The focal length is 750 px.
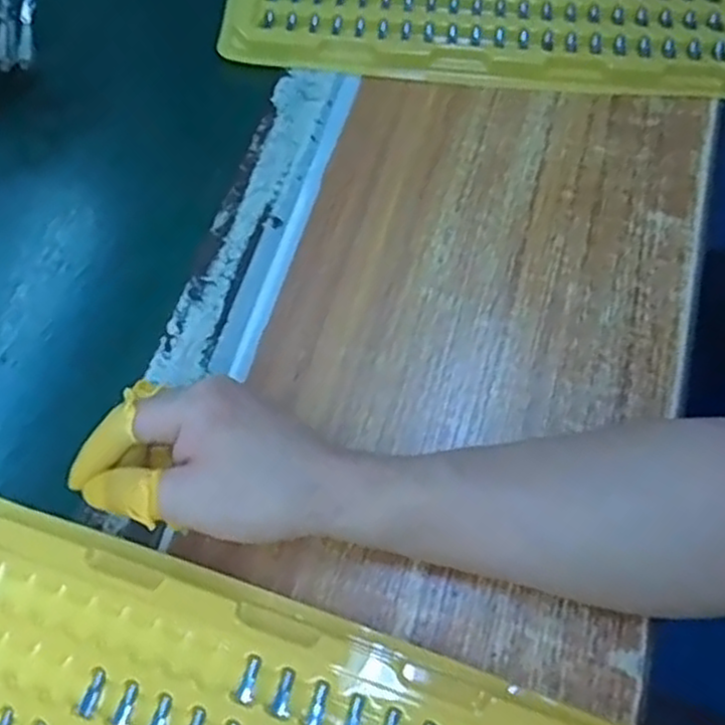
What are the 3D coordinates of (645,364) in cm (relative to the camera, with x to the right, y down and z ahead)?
(16.1, 0.0, 45.1)

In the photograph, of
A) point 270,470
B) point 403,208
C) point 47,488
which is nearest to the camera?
point 270,470

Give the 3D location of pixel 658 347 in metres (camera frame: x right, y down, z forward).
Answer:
(0.171, -0.010, 0.456)

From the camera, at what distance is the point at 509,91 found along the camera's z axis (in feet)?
1.675

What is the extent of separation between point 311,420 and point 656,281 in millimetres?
225

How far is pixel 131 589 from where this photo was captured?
0.363m

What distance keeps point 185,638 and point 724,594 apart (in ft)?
0.805

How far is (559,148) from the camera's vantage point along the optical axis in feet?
1.651

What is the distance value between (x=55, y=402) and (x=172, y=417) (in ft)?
0.413

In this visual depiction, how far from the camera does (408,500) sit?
0.362 m

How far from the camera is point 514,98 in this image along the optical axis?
0.510 meters

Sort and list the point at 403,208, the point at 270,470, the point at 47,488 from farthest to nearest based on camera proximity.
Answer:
the point at 403,208
the point at 47,488
the point at 270,470

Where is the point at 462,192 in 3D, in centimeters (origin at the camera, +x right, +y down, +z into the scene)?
(6.5, -11.2, 49.1)

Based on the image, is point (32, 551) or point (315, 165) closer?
point (32, 551)

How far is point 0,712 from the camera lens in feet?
1.145

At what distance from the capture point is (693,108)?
518 millimetres

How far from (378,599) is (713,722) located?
0.292 meters

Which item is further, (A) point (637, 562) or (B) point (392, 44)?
(B) point (392, 44)

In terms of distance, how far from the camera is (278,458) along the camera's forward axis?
35.5 centimetres

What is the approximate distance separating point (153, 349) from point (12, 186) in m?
0.169

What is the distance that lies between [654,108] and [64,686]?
492mm

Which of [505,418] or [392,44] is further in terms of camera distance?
[392,44]

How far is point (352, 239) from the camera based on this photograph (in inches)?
18.70
